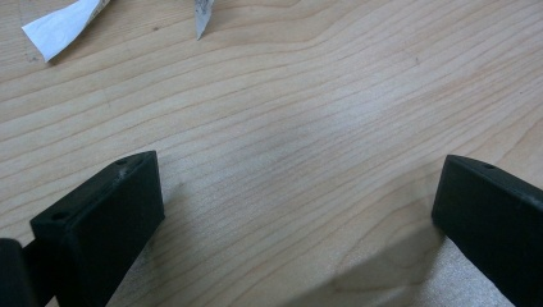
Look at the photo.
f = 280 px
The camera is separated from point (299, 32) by 13.2 cm.
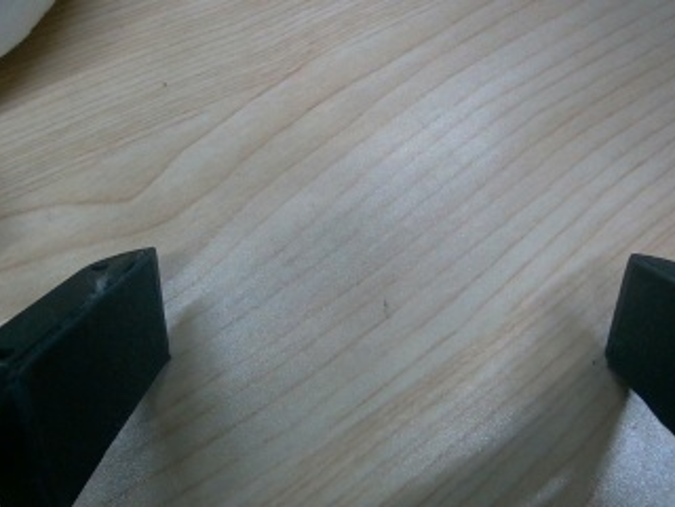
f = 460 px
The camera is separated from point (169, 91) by 12.6 cm.
